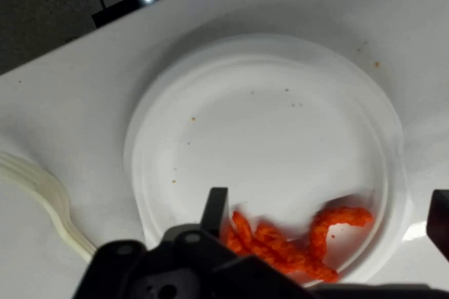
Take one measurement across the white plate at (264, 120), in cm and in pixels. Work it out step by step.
Real size ≈ 14.8 cm
Edges: (129, 127), (403, 173)
Size in pixels = √((403 − 129)² + (173 − 127)²) = 278 px
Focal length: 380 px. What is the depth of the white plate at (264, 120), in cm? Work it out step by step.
Depth = focal length × real size ÷ size in pixels = 380 × 14.8 ÷ 278 = 20.2 cm
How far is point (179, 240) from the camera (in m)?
0.11
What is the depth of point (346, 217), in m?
0.20
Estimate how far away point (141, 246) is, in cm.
11.1
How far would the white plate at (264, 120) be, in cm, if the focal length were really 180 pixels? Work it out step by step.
Depth = focal length × real size ÷ size in pixels = 180 × 14.8 ÷ 278 = 9.6 cm
